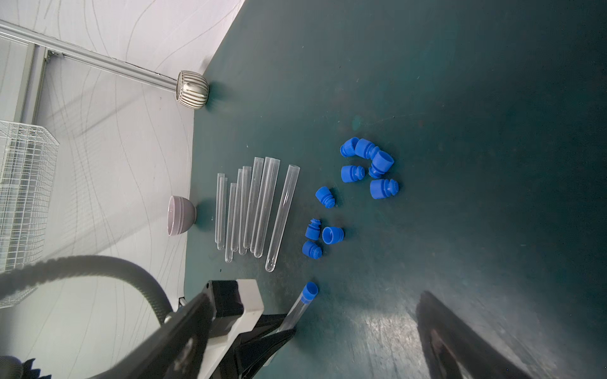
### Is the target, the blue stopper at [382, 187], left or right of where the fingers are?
right

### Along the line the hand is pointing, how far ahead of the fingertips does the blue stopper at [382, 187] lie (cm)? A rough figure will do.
10 cm

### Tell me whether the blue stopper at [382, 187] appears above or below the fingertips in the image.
above

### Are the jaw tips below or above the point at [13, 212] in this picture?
below

